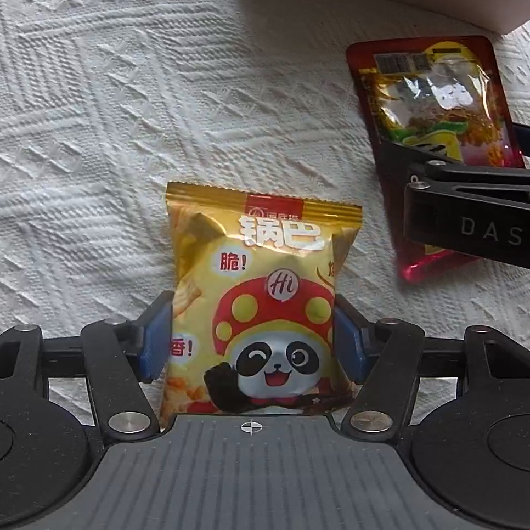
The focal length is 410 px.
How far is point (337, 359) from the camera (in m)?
0.12
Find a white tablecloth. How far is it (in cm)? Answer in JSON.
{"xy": [56, 88], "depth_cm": 16.8}
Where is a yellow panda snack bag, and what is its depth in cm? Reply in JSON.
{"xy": [261, 297], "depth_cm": 13.0}
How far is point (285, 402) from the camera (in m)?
0.12
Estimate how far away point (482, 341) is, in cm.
8.3
